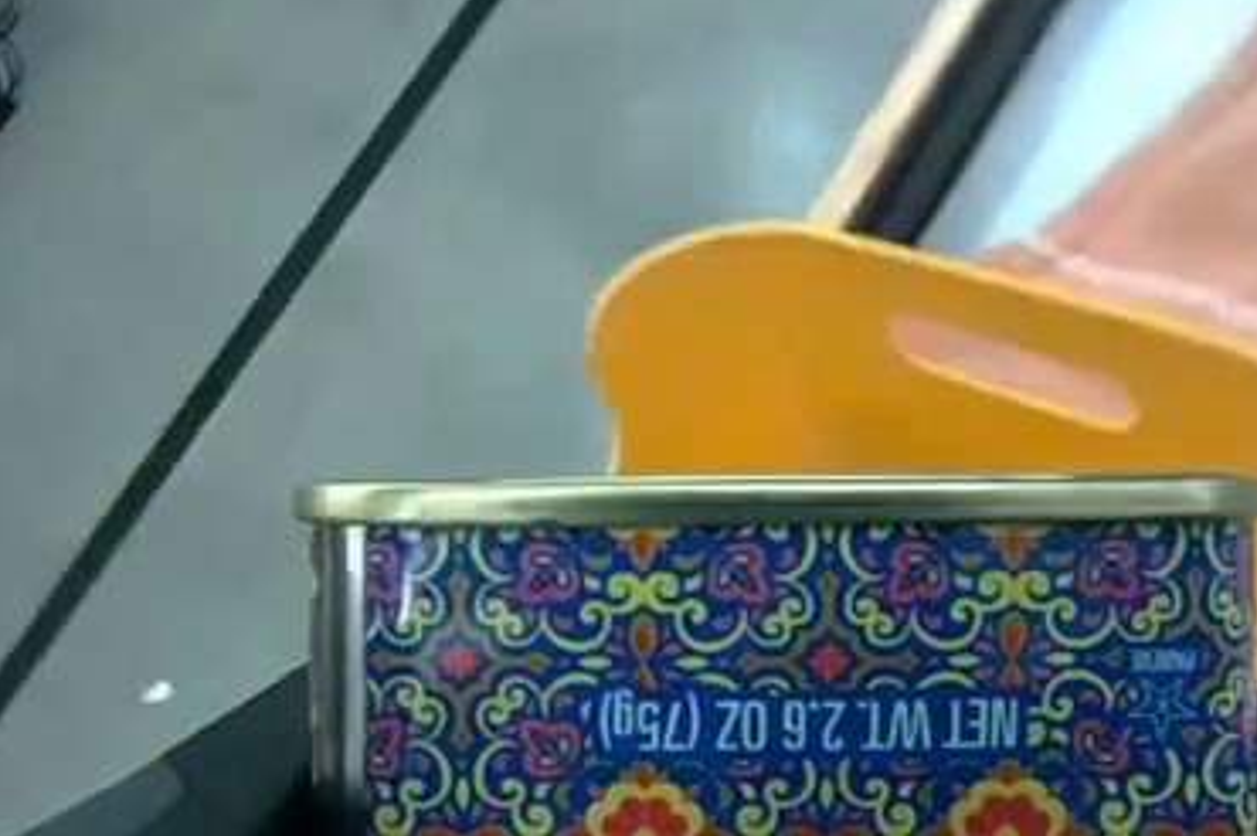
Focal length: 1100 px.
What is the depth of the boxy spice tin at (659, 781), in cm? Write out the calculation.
Real size ≈ 5.8 cm
Endpoints: (317, 781), (1255, 781)
Size in pixels = 1255 − 317 = 938 px
Depth = focal length × real size / size in pixels = 1100 × 5.8 / 938 = 6.8 cm
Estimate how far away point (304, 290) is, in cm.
188.7
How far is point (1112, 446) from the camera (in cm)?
24.1
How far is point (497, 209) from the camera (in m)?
1.790
